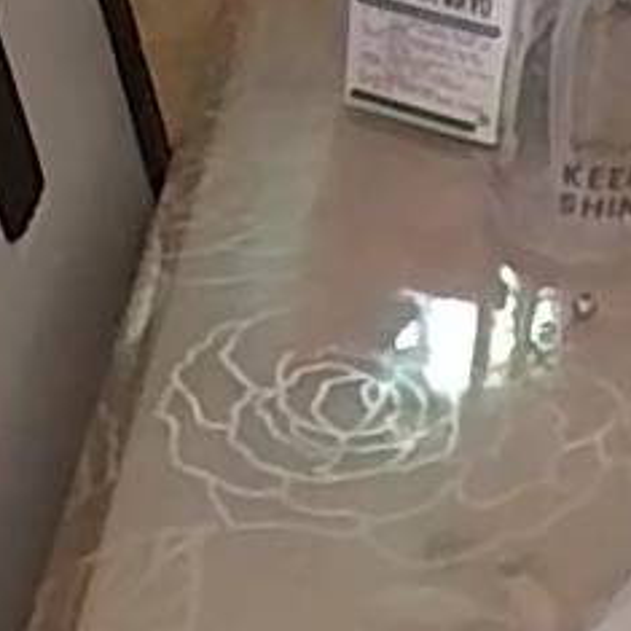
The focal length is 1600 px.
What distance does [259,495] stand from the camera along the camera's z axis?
0.51m

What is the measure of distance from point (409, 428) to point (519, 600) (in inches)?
3.44

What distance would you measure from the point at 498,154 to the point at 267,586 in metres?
0.28

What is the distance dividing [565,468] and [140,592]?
0.15 metres

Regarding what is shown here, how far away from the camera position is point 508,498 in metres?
0.52

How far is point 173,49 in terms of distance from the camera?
3.664 ft

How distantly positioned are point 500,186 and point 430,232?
0.135 feet

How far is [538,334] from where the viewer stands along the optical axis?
0.63 metres

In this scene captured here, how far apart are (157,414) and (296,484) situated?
0.06 m

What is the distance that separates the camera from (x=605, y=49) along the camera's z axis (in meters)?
0.82

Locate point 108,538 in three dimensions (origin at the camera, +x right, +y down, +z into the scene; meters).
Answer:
(-0.060, 0.065, 0.487)

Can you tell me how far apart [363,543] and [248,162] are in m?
0.23

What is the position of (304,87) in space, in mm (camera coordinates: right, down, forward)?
(-5, -105, 733)

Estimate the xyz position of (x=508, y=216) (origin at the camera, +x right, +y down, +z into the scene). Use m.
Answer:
(0.081, -0.041, 0.667)

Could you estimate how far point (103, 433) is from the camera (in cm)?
53.1

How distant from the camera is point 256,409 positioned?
21.40 inches

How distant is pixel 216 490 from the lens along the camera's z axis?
0.51 metres

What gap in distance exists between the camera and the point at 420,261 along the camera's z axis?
69.2 cm
